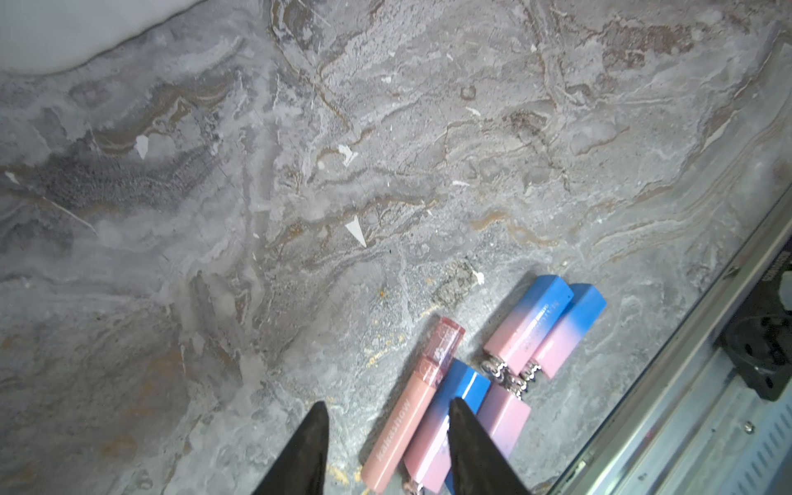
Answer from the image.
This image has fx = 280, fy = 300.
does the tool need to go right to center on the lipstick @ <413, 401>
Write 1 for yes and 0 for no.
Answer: 1
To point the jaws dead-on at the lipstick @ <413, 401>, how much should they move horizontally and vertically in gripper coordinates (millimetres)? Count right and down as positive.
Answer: 15, 61
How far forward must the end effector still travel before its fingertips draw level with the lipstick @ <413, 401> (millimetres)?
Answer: 48
